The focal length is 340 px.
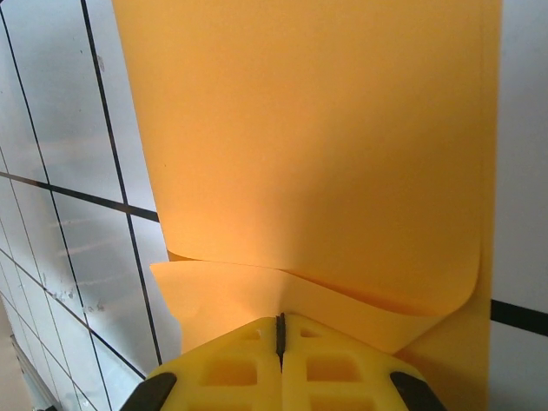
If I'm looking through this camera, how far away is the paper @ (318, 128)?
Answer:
7.1 cm
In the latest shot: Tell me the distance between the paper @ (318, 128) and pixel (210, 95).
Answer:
3.4 cm
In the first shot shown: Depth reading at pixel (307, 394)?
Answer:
5.7 cm
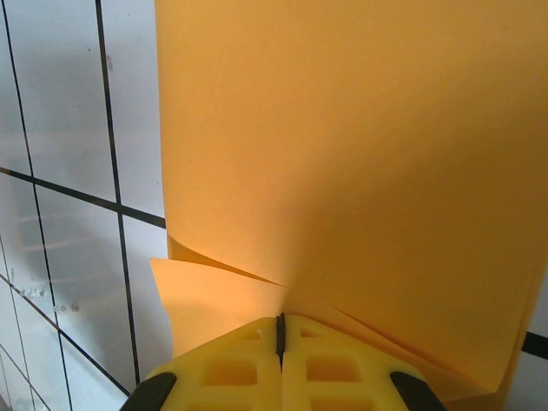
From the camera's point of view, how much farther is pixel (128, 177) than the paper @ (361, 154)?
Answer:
6.1 cm
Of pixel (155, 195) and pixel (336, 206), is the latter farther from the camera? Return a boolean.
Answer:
false
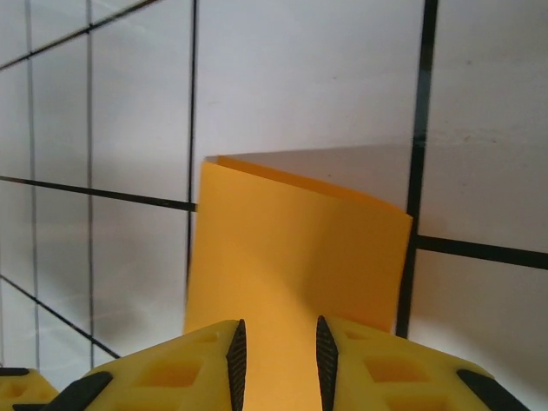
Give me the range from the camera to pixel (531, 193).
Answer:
8.2 cm
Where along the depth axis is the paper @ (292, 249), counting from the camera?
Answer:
12.0 cm
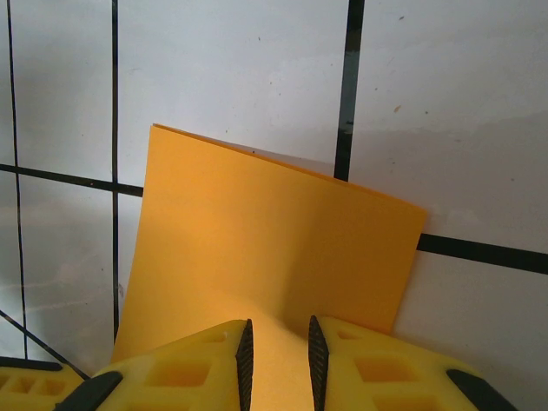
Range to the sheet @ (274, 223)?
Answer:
9.7 cm
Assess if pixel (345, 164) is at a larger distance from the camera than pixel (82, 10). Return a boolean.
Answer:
false
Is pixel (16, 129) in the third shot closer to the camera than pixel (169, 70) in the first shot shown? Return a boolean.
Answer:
false
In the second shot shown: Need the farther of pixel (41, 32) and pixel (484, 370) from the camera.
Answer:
pixel (41, 32)
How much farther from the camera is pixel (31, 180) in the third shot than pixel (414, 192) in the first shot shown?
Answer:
22.0 cm
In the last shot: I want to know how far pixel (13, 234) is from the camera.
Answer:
20.8 cm
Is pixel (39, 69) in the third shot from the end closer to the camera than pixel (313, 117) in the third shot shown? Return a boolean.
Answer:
false
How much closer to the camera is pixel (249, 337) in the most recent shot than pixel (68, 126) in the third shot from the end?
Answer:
6.7 cm
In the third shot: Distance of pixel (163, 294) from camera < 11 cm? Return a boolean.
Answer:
false
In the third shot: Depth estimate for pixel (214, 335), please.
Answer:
7.9 cm
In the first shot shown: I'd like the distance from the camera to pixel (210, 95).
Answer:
9.0 cm
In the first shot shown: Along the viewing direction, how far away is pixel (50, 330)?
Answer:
33.5 cm
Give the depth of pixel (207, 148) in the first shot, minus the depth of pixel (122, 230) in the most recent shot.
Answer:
-4.6 cm
